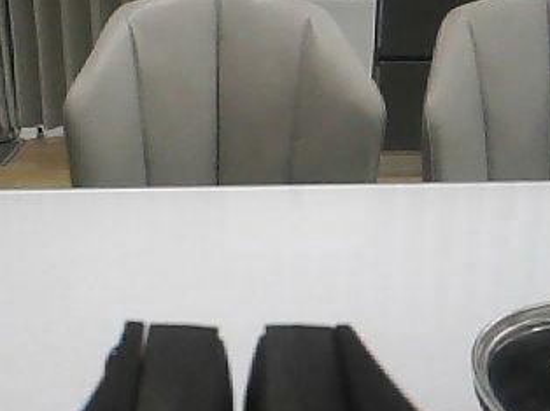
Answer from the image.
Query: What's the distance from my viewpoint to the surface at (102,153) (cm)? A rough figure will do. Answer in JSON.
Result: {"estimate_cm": 122}
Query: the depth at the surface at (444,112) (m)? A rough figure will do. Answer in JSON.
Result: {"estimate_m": 1.24}
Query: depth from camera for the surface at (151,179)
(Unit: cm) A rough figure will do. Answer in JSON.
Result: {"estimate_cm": 130}
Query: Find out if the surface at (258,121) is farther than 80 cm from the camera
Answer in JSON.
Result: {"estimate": true}
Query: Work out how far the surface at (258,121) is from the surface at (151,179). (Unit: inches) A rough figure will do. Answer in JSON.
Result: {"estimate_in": 7}
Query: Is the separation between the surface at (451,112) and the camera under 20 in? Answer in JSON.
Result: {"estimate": false}
